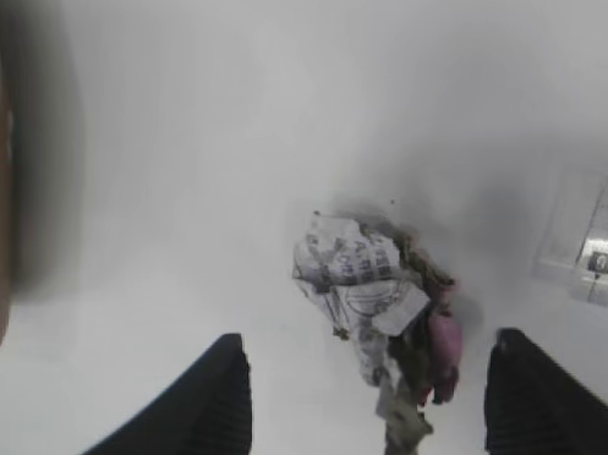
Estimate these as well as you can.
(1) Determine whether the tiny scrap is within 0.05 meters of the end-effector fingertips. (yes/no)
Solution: Yes.
